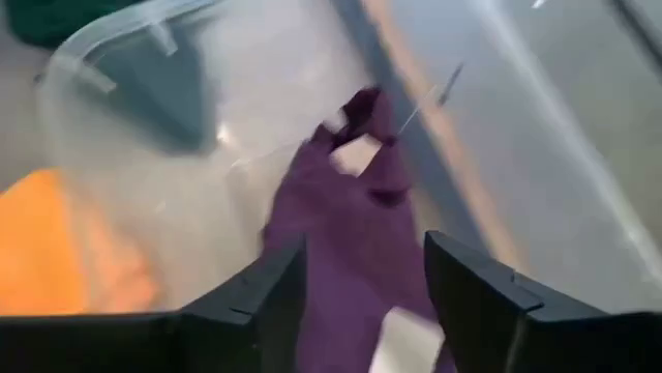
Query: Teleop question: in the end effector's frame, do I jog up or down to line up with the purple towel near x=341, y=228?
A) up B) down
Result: B)
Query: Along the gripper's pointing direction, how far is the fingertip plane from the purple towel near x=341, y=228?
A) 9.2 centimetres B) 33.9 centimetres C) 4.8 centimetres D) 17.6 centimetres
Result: A)
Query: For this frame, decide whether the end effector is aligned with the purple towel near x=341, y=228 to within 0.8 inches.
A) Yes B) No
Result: B)
